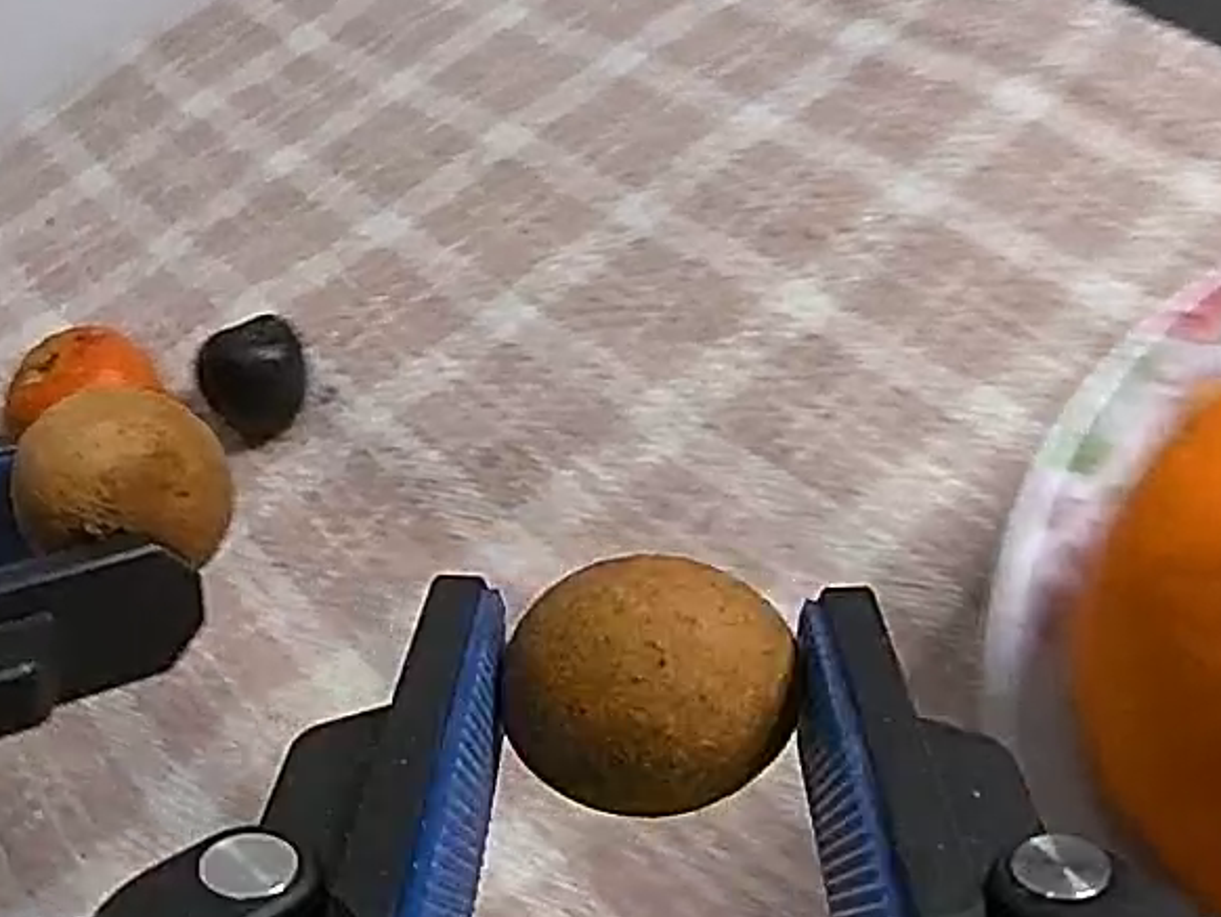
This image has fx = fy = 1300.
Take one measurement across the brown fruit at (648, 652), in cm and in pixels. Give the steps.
Physical size: about 2.4 cm
Endpoints: (648, 555), (648, 815)
Size in pixels = 815 - 555 = 260 px
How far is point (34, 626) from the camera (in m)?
0.132
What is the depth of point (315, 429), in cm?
26.7
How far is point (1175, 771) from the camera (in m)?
0.128
